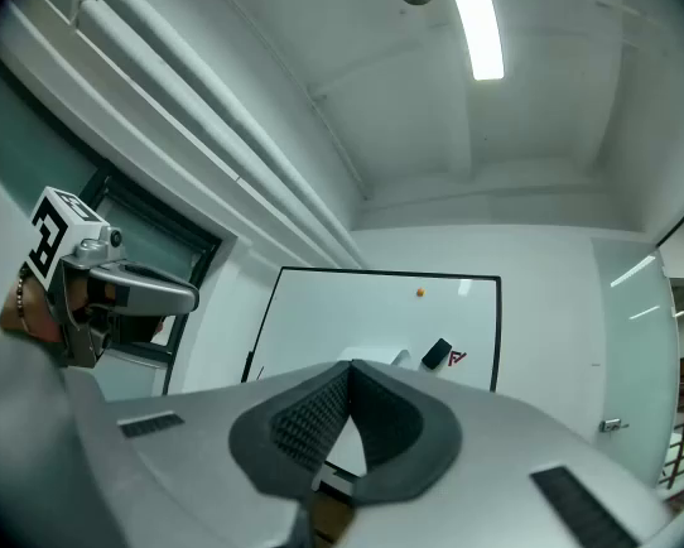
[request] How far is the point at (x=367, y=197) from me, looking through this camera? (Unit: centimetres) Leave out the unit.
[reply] 233.4
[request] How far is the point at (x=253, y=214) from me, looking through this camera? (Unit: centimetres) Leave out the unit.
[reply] 124.3
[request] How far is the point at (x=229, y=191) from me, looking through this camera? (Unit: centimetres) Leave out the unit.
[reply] 107.0
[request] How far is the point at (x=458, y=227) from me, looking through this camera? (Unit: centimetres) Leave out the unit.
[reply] 152.1
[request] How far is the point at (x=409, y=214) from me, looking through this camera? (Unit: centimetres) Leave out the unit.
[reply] 194.8
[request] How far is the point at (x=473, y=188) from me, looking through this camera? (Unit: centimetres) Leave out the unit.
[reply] 167.0
